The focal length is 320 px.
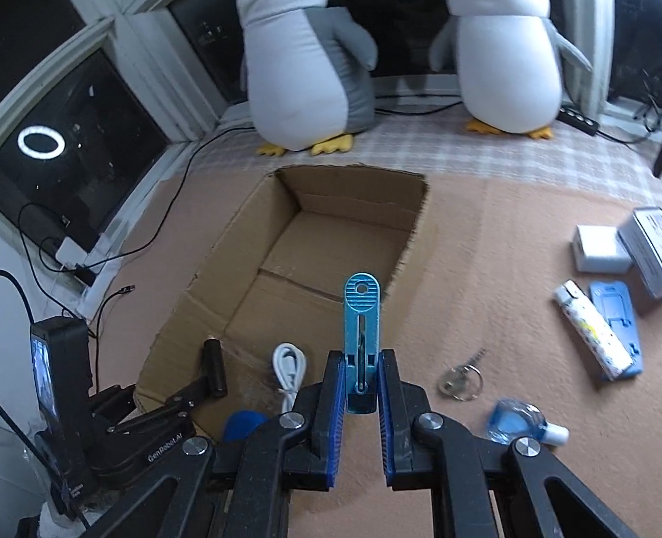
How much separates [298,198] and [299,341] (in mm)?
153

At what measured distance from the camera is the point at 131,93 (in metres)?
0.49

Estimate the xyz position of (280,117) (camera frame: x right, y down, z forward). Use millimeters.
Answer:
(-68, -194, 370)

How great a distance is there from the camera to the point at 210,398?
254mm

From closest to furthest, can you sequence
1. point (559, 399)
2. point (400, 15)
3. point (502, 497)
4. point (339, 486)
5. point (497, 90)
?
1. point (502, 497)
2. point (559, 399)
3. point (339, 486)
4. point (497, 90)
5. point (400, 15)

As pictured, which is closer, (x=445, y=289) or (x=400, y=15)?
(x=445, y=289)

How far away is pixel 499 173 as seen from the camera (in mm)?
278

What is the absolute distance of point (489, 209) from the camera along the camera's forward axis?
258 millimetres

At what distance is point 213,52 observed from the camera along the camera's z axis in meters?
0.49

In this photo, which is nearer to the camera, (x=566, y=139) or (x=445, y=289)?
(x=445, y=289)

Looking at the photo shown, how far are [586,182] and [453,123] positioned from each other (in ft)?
0.59

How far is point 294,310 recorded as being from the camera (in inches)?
10.75

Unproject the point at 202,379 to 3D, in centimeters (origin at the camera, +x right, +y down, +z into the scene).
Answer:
(-11.3, 9.4, 24.6)

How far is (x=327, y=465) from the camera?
0.06m

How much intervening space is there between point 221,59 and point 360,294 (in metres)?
0.62

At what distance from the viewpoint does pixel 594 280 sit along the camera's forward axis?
0.608 feet

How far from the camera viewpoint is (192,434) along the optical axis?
0.19 meters

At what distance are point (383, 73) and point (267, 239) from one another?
32.7 cm

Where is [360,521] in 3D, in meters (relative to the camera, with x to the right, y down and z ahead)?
(0.016, 0.172, 0.164)

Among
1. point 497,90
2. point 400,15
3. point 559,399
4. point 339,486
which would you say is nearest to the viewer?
point 559,399

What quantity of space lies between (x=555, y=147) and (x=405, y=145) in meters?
0.18

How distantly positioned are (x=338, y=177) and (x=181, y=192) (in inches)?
14.34

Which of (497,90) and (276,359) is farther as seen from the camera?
(497,90)
